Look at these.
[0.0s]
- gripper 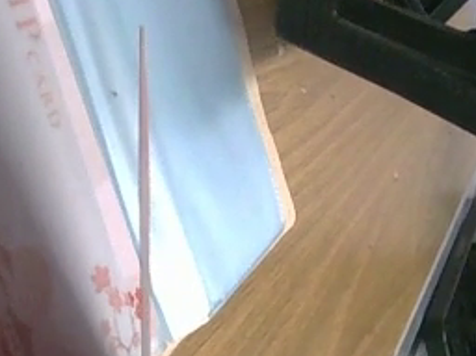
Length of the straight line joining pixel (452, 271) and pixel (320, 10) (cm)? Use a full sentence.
The straight-line distance between pixel (452, 271) and pixel (320, 10) is 26.9 cm.
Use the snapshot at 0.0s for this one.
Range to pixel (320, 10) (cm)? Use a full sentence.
The distance from the camera to pixel (320, 10) comes out to 18.2 cm.
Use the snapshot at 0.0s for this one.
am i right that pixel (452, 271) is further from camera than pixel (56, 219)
Yes.
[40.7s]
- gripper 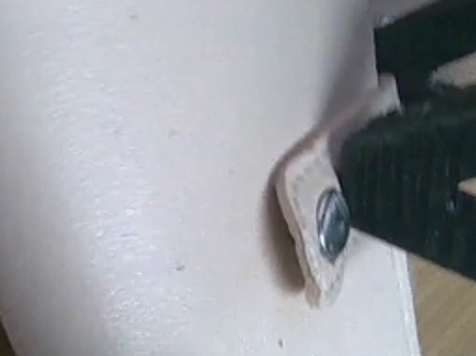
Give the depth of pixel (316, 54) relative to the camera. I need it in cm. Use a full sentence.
Pixel (316, 54) lies at roughly 10.5 cm from the camera.
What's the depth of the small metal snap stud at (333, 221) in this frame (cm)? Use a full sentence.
From where the picture was taken, the small metal snap stud at (333, 221) is about 10.5 cm away.
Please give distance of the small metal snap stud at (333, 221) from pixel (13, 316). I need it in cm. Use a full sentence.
Between the small metal snap stud at (333, 221) and pixel (13, 316), the distance is 4.8 cm.
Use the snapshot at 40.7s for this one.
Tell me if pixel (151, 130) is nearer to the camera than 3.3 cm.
No.
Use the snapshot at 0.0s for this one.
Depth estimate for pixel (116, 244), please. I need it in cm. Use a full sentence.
The depth at pixel (116, 244) is 13.9 cm.
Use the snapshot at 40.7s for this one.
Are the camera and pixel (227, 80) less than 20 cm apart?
Yes.
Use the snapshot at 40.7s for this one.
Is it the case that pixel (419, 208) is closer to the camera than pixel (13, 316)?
No.
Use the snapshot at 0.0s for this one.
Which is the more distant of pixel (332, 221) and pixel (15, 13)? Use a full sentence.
For pixel (332, 221) versus pixel (15, 13), the deeper object is pixel (332, 221).
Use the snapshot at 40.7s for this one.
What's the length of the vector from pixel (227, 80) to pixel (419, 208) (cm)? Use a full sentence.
The estimated distance from pixel (419, 208) to pixel (227, 80) is 3.4 cm.
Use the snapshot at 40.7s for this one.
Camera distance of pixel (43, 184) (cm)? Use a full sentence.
The depth at pixel (43, 184) is 7.2 cm.
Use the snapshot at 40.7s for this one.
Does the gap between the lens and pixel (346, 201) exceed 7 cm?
Yes.
